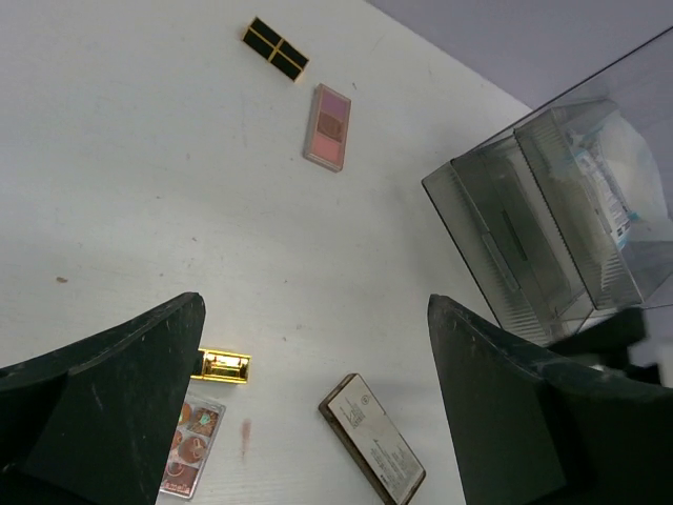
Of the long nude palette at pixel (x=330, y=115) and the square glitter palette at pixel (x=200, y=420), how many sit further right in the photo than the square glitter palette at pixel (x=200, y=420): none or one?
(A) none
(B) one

B

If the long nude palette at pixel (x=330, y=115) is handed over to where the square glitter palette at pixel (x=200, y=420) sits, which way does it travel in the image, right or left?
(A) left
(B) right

A

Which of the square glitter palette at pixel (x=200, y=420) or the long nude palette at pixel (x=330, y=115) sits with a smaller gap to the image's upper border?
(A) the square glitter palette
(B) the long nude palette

B

